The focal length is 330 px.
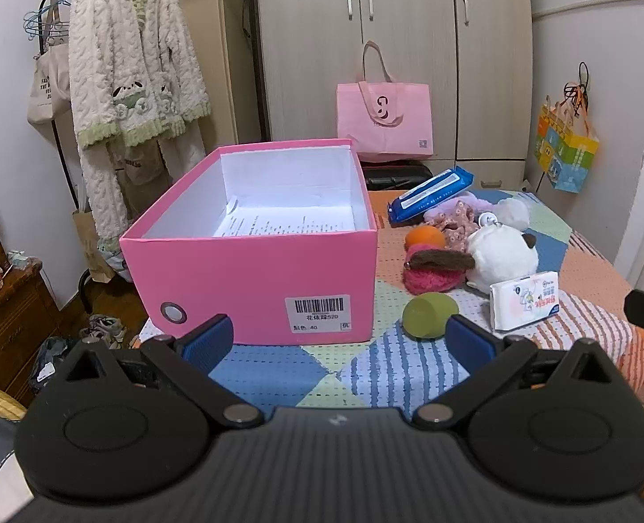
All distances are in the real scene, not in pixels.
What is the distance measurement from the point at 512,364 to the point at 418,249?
261mm

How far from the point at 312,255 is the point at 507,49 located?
1.279 m

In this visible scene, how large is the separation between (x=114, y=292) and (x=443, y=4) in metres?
1.954

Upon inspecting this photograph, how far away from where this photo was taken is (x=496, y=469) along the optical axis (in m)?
0.040

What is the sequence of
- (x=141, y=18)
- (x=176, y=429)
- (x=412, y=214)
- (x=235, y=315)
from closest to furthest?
1. (x=176, y=429)
2. (x=235, y=315)
3. (x=412, y=214)
4. (x=141, y=18)

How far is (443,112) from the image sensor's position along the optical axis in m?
1.086

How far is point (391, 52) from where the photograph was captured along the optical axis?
0.974 meters

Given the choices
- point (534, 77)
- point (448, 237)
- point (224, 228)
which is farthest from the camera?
point (534, 77)

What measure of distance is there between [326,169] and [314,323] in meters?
0.285

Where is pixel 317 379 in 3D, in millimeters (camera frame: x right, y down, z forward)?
(-4, 94, 253)

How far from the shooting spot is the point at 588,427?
42 millimetres

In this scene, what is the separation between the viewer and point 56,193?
1125mm

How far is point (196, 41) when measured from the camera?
102.8cm

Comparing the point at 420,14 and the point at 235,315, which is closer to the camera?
the point at 235,315

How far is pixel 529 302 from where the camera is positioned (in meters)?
0.266

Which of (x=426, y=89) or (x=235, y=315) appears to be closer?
(x=235, y=315)

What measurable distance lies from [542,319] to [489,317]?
61mm

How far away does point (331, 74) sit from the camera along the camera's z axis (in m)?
1.026

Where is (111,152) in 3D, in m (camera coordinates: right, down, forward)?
(-0.655, -0.323, 0.831)

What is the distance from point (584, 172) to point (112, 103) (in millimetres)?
1411

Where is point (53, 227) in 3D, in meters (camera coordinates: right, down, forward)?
(-1.219, -0.128, 1.122)

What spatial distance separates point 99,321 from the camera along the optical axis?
118.6 centimetres
